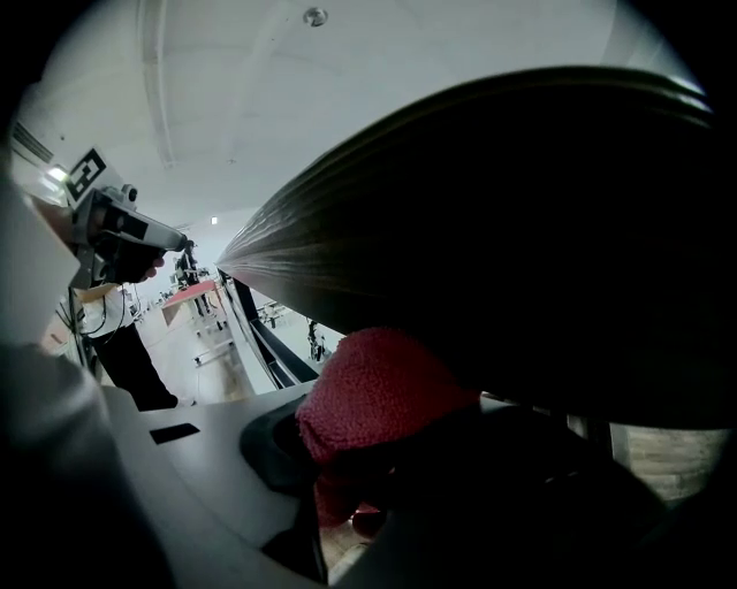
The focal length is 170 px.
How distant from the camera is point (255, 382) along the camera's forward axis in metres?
1.188

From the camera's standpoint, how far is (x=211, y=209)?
332.2cm

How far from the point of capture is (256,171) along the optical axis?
3422mm

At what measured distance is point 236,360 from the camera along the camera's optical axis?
62.87 inches

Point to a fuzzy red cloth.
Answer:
[380,392]

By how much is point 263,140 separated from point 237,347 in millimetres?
4212

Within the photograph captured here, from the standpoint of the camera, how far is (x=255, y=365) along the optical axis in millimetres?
1384

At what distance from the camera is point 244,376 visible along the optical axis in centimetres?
136.1

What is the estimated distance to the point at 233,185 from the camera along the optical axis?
329.6cm

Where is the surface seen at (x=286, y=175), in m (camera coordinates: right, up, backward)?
(-2.122, 3.096, -4.001)

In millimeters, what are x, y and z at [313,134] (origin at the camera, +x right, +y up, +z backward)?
(-1175, 3599, -3152)

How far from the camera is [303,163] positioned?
13.114 feet

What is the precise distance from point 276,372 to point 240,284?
33.4 centimetres
